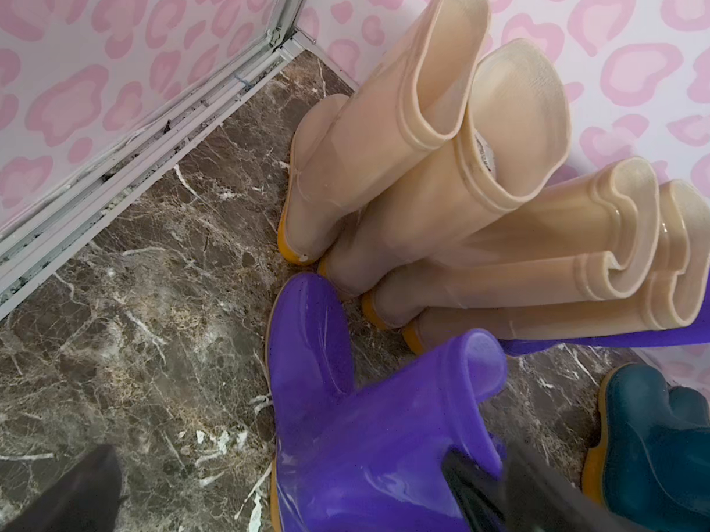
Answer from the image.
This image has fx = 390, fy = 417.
In this picture, how far from the camera is pixel (304, 417) (centimetres)? Leave out the unit. -> 33.7
Tell me how far into the scene pixel (567, 53) sits, measured from the camera. (in centimetres) Leave out the unit. -> 49.6
Am I right that pixel (34, 514) is closer to the camera than pixel (24, 133), or not? (yes/no) -> Yes
How far is pixel (418, 438) away from pixel (609, 53) (centimetres)? Leave out the unit. -> 49.8
What is the distance between the camera and pixel (418, 438) (centimetres)? Leave out the unit. -> 19.1
Which is closer to the camera if you compare pixel (83, 429) and pixel (609, 53)? -> pixel (83, 429)
Could you tell me how far apart pixel (83, 429) and pixel (24, 133) really are (centimetres)? Leave out the unit. -> 24.6
